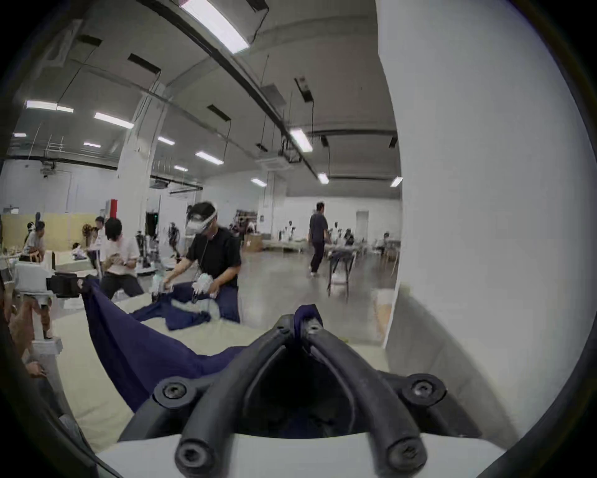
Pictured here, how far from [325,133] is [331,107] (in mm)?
1836

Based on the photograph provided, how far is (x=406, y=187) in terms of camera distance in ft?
3.546

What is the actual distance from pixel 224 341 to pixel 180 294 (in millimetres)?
772

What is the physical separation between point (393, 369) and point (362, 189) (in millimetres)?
9242

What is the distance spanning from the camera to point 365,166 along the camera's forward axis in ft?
30.365

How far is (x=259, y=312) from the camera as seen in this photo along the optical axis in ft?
7.464

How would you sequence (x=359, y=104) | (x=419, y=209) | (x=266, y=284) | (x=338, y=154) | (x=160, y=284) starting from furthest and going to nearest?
(x=338, y=154) > (x=359, y=104) > (x=266, y=284) > (x=160, y=284) > (x=419, y=209)

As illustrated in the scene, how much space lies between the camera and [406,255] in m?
1.048

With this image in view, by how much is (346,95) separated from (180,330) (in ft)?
21.202

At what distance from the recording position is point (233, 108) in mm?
4938

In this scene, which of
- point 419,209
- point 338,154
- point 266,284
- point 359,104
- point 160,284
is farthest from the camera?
point 338,154

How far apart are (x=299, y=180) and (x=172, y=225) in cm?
711.1

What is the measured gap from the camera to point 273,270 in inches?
185.73

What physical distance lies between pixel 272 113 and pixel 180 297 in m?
3.917

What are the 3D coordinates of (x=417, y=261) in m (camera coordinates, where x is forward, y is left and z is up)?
(0.843, -0.665, -0.125)

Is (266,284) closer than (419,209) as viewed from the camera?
No

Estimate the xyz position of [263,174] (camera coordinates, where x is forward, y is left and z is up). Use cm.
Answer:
(978.2, 203.4, 378.3)

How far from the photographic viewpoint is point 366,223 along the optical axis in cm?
871.6

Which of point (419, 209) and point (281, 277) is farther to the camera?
point (281, 277)

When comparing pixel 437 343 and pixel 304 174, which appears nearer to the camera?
pixel 437 343

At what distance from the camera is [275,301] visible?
2.685 meters

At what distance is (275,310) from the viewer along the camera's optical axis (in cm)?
238.1

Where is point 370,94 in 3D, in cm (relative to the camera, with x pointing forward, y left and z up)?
(393.5, -221.7, 444.2)
